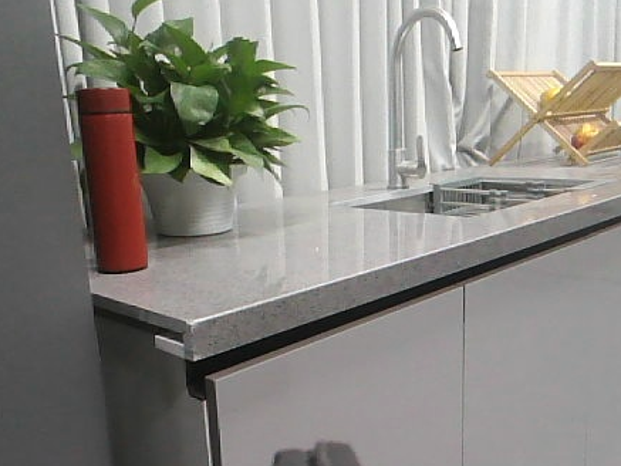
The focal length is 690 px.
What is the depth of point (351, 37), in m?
1.628
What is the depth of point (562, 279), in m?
1.204
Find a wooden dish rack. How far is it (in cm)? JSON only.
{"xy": [571, 108], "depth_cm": 207.4}
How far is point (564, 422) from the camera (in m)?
1.309
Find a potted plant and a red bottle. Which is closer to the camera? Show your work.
Potted plant: at (189, 132), depth ≈ 98.8 cm
Red bottle: at (114, 181), depth ≈ 83.9 cm
Comparison: 83.9 < 98.8
Answer: red bottle
